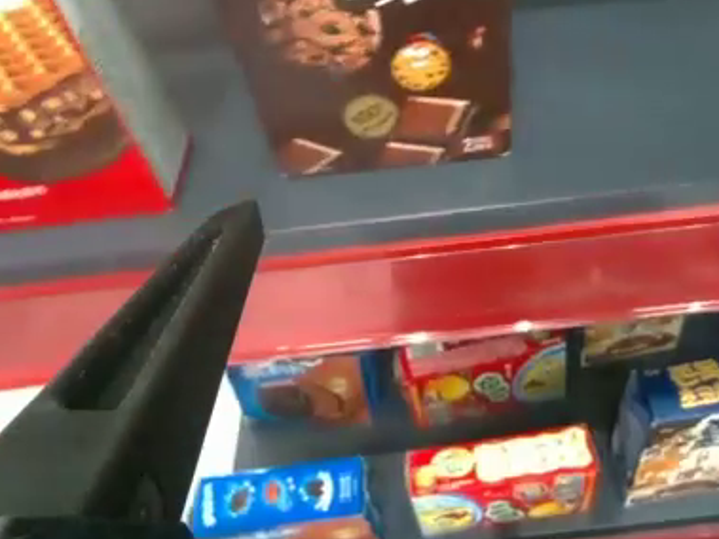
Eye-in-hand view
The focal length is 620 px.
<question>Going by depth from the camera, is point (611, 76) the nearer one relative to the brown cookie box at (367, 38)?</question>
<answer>No</answer>
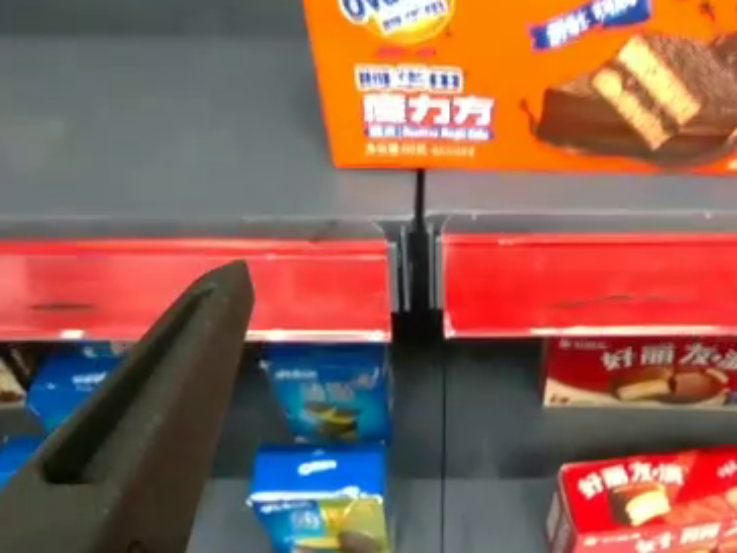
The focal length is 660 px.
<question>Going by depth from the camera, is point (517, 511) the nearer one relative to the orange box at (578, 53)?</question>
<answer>No</answer>
